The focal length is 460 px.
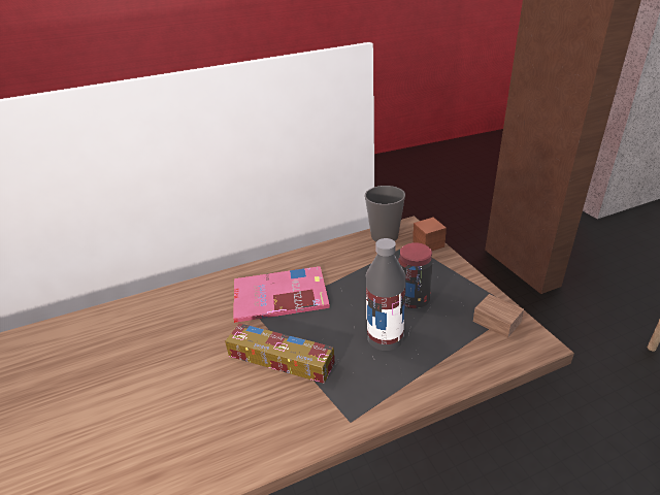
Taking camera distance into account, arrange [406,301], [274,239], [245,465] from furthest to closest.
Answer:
[274,239] > [406,301] > [245,465]

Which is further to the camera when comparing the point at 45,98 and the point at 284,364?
the point at 45,98

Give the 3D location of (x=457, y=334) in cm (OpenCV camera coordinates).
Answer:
(22.4, 15.3, 81.7)

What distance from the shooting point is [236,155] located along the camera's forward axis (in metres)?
1.15

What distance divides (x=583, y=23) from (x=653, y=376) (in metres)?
1.21

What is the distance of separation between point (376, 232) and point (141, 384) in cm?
56.9

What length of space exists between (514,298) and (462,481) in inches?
34.59

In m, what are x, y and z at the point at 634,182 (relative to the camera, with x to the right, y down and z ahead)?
(1.580, -0.340, 2.407)

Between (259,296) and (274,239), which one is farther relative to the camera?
(274,239)

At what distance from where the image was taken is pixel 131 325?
2.926 feet

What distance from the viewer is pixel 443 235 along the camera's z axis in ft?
3.35

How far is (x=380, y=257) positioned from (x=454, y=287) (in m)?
0.28

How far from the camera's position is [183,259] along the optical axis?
1.24 metres

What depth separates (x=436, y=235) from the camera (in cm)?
101.2

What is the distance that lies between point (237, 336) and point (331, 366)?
16.8 cm

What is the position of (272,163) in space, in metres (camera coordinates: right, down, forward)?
(-0.148, -0.218, 1.203)

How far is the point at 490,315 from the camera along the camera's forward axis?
808 millimetres

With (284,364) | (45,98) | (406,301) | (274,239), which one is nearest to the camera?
(284,364)

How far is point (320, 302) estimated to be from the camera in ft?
2.94

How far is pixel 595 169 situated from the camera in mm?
2374

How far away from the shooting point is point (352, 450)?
25.89 inches

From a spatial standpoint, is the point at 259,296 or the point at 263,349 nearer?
the point at 263,349

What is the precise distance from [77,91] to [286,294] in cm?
59.9
